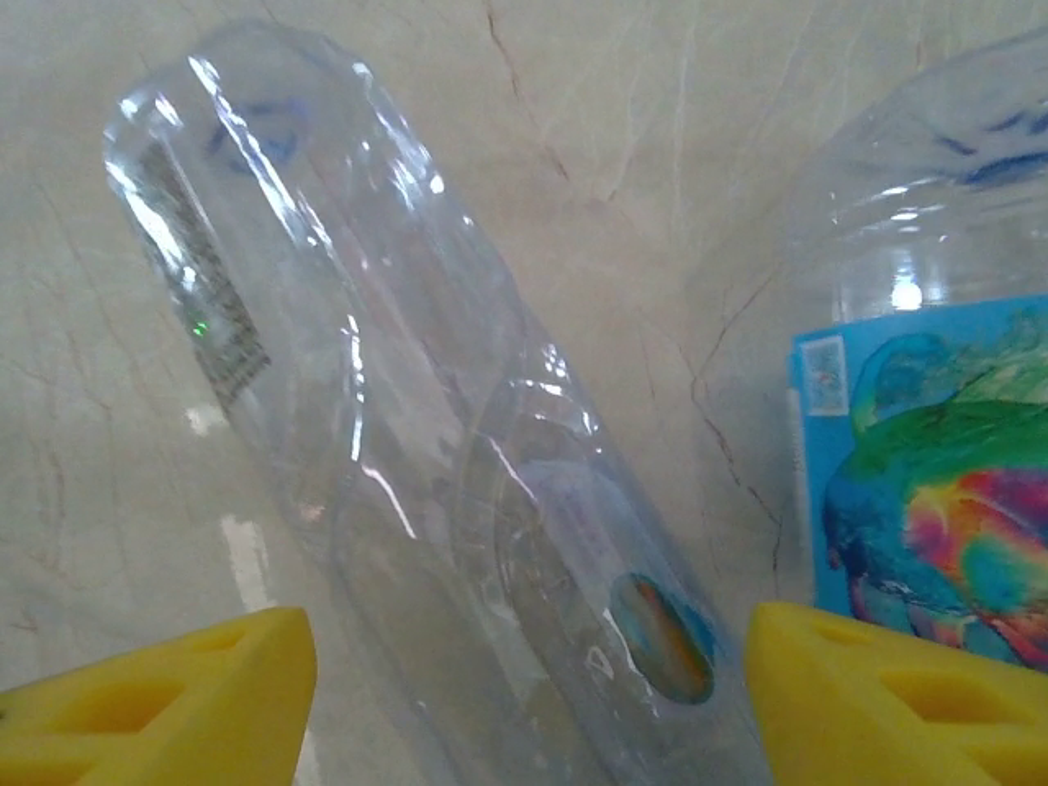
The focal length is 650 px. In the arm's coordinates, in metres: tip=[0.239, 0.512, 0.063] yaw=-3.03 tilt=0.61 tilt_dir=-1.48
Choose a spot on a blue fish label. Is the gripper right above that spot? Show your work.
Blue fish label: pixel (934, 475)
Spot straight below the gripper: (523, 590)
Offset right in the image ≈ 0.051 m
Offset up in the image ≈ 0.022 m
Image right, in the arm's axes = (cos(yaw), sin(yaw)) = (cos(-3.03), sin(-3.03)) = (-0.994, -0.111)
Image up, in the arm's axes = (-sin(yaw), cos(yaw)) = (0.111, -0.994)
Move = offset right × image right + offset up × image up = 0.051 × (-0.994, -0.111) + 0.022 × (0.111, -0.994) = (-0.048, -0.028) m
New position = tip + move = (0.239, 0.512) + (-0.048, -0.028) = (0.191, 0.484) m
Length of the move = √((-0.048)² + (-0.028)²) = 0.056 m
Lined up (within 0.02 m)? 0.056 ≥ 0.02, so no
